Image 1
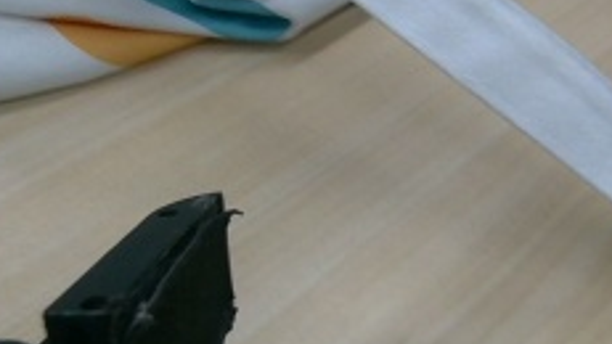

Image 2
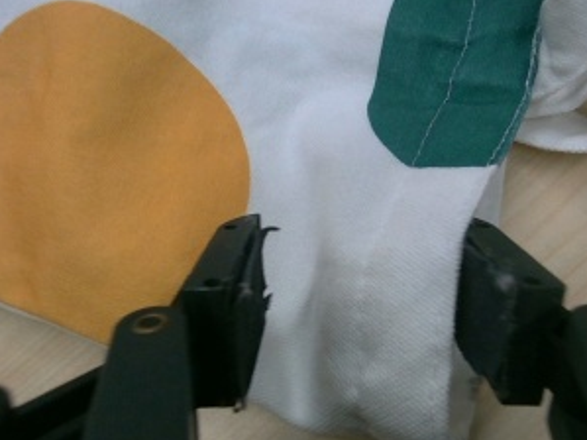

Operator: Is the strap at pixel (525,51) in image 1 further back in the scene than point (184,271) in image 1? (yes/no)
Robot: yes
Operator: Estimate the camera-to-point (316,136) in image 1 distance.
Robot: Point (316,136) in image 1 sits about 19.2 centimetres away.
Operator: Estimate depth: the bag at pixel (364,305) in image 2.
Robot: Depth: 8.5 centimetres.
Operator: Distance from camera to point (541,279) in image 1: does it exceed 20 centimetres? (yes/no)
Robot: no
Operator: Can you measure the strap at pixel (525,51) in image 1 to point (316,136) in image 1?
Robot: About 7.6 centimetres.
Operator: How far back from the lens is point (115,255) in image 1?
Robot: The depth is 8.0 centimetres.
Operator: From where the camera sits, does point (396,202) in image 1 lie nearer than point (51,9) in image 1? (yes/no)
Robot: yes
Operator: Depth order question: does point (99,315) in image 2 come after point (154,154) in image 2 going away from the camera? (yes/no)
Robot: no
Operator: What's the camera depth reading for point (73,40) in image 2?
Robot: It's about 16.3 centimetres away.
